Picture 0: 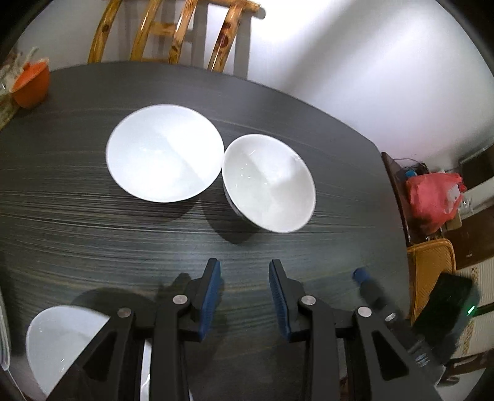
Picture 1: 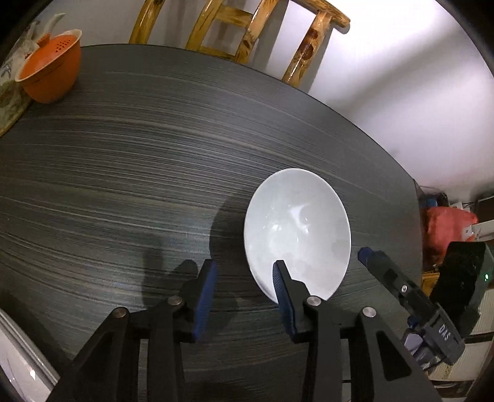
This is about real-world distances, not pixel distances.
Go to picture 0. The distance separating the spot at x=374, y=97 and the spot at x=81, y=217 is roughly 85.8 centimeters.
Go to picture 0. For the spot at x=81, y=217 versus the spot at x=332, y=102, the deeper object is the spot at x=332, y=102.
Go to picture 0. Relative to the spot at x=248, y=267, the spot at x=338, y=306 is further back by 4.0 centimeters.
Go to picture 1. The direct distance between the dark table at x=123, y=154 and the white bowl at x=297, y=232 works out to 18.2 centimeters.
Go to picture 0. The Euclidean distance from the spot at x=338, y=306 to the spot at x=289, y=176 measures 22.4 centimeters.
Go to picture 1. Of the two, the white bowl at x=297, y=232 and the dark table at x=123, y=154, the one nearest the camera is the dark table.
